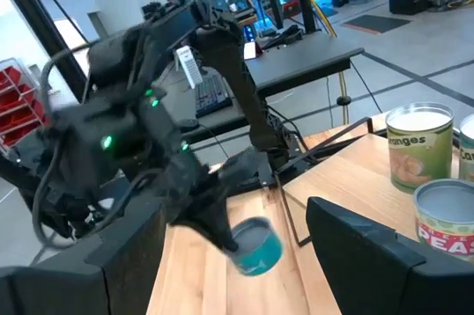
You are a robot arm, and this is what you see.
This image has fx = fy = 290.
To line the small can located at x=455, y=201 up vertically with the blue-topped can located at x=255, y=257 in the picture, must the small can located at x=455, y=201 slide to the left? Answer: yes
Turn the image upside down: which of the blue-topped can located at x=255, y=257 or the small can located at x=455, y=201 would now appear lower? Answer: the small can
In a mirror-image copy of the picture, is the blue-topped can located at x=255, y=257 farther left than the small can located at x=455, y=201? Answer: no
Reading the picture downward from its upper edge, which comes last, the blue-topped can located at x=255, y=257 or the small can located at x=455, y=201? Answer: the blue-topped can
